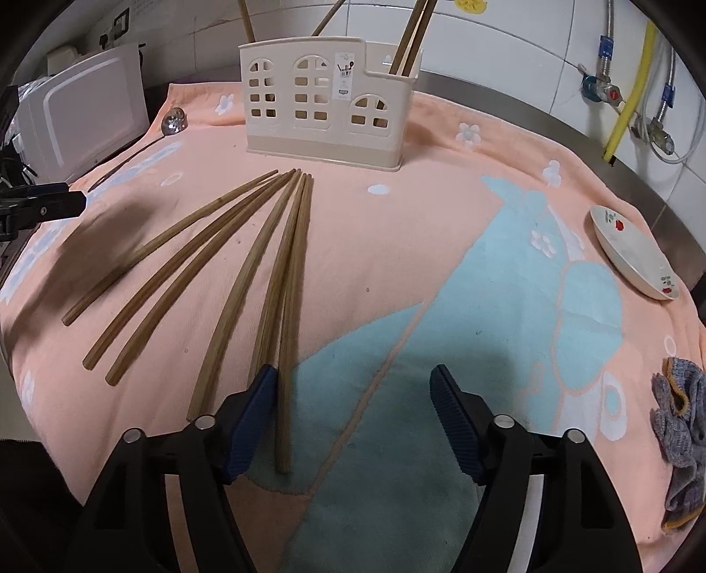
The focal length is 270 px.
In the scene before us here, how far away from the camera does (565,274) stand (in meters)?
0.192

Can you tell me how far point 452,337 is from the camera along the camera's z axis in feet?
0.471

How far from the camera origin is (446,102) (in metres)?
0.291

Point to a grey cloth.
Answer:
(679, 436)

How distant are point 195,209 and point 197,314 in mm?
120

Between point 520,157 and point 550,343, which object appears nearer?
point 550,343

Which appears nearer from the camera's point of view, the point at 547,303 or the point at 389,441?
the point at 389,441

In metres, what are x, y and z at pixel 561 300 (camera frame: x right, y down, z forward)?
(0.168, 0.001, 0.170)

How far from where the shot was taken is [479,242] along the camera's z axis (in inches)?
7.97

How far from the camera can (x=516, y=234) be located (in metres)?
0.219

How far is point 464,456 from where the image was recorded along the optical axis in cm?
7.2

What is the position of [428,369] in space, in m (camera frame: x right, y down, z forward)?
(0.038, 0.035, 0.131)

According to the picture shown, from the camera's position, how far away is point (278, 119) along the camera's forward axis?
24.2 centimetres

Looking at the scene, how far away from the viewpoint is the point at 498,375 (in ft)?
0.425

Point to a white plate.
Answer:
(635, 253)

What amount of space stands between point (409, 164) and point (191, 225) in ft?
0.785

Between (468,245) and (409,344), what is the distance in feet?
0.351

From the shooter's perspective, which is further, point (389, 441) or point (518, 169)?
point (518, 169)

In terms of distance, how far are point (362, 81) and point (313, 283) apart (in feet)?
0.654
